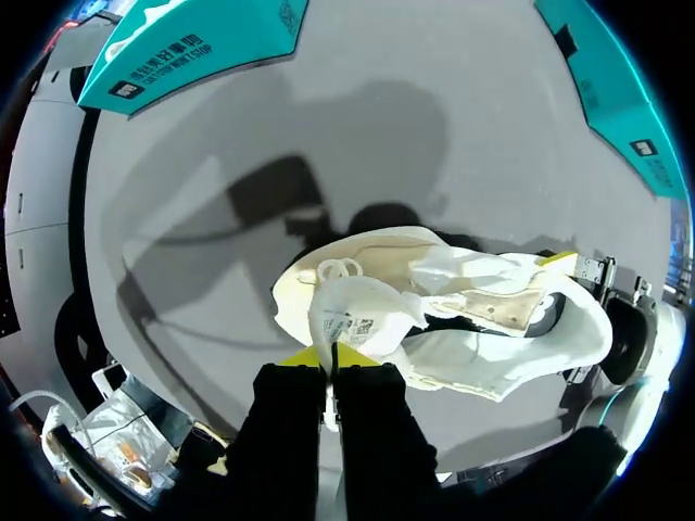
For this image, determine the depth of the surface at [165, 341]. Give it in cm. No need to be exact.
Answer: About 29 centimetres
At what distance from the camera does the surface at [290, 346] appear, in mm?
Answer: About 240 millimetres
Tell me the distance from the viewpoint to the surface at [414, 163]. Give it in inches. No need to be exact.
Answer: About 7 inches
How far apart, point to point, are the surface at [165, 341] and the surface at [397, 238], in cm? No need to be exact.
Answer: About 39 centimetres
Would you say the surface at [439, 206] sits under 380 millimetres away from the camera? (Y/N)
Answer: Y
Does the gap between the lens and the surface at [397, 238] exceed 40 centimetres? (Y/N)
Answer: N
